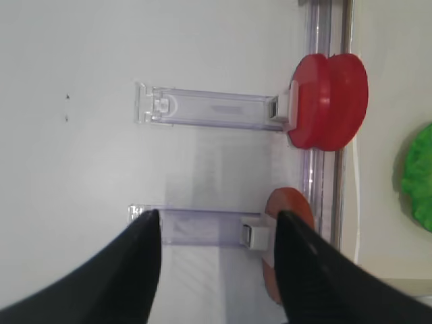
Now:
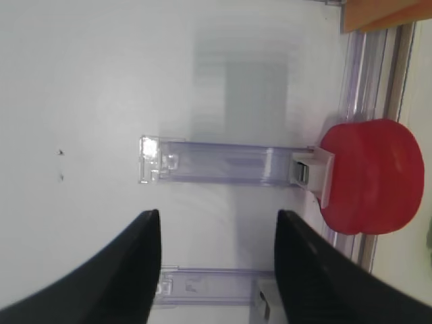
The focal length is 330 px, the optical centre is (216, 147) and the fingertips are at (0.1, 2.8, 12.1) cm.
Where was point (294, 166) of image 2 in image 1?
[268, 109]
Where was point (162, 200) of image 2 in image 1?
[155, 141]
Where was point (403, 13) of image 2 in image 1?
out of view
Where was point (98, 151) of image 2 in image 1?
[99, 95]
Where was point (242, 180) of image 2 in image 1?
[225, 124]
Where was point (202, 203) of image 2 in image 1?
[190, 144]
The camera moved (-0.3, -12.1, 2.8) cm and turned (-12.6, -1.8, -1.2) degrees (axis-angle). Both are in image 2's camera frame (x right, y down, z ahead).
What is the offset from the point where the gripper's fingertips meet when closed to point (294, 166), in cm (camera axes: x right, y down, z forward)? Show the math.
In image 1: (268, 109)
Lens distortion: small
Without the rotation = (268, 109) rotated by (12.6, 1.8, 1.2) degrees = (283, 33)
Parallax in y = 33 - 166 = -133 px
Pixels from centre = 33 - 147 = -114 px
Depth = (focal length · move down - pixels from centre · move ahead) / parallax = (330 · (-12.1) - (-114) · 2.8) / (-133) = (-3993 - (-319.2)) / (-133) = -3673.8 / (-133) = 27.6 cm
Right of the camera = (x - centre x) · depth / focal length = (294 - 216) · 27.6 / 330 = 6.5 cm
Down from the camera = (y - centre y) · depth / focal length = (166 - 147) · 27.6 / 330 = 1.6 cm
Offset = (right, down, depth) - fingertips = (6.5, 1.6, 27.6) - (0.1, 2.8, 12.1) = (6.4, -1.2, 15.5) cm
Is that point where the fingertips would close? no
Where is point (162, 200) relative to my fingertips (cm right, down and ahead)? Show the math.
In image 1: (155, 141)
Lens distortion: small
Without the rotation = (155, 141) rotated by (12.6, 1.8, 1.2) degrees = (165, 66)
Parallax in y = 66 - 200 = -134 px
Pixels from centre = 66 - 147 = -81 px
Depth = (focal length · move down - pixels from centre · move ahead) / parallax = (330 · (-12.1) - (-81) · 2.8) / (-134) = (-3993 - (-226.8)) / (-134) = -3766.2 / (-134) = 28.1 cm
Right of the camera = (x - centre x) · depth / focal length = (162 - 216) · 28.1 / 330 = -4.6 cm
Down from the camera = (y - centre y) · depth / focal length = (200 - 147) · 28.1 / 330 = 4.5 cm
Offset = (right, down, depth) - fingertips = (-4.6, 4.5, 28.1) - (0.1, 2.8, 12.1) = (-4.7, 1.7, 16.0) cm
Is that point where the fingertips would close? no
